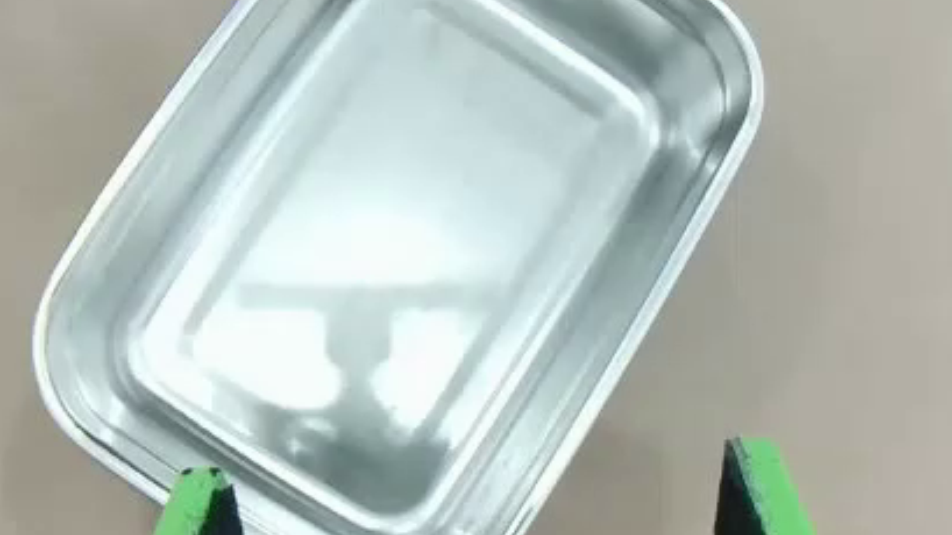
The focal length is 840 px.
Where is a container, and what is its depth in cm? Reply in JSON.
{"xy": [366, 277], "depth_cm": 25.0}
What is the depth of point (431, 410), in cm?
25.0
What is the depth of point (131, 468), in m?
0.19
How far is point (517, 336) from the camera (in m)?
0.26
